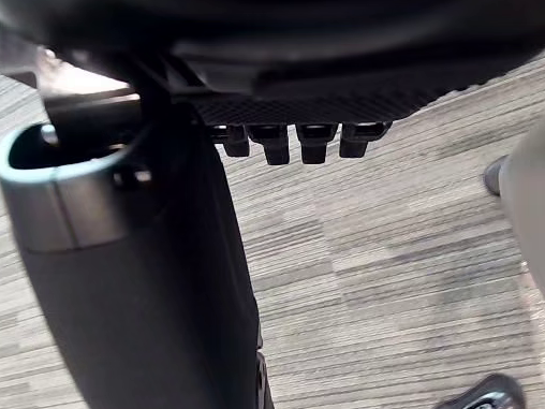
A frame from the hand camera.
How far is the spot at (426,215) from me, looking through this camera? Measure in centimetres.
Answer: 53.0
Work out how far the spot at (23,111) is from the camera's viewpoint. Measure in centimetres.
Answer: 90.1
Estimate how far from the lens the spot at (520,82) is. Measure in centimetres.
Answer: 50.4
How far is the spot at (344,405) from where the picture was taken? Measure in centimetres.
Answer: 53.2
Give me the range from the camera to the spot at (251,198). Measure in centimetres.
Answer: 63.9
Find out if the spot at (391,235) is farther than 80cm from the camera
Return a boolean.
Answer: False
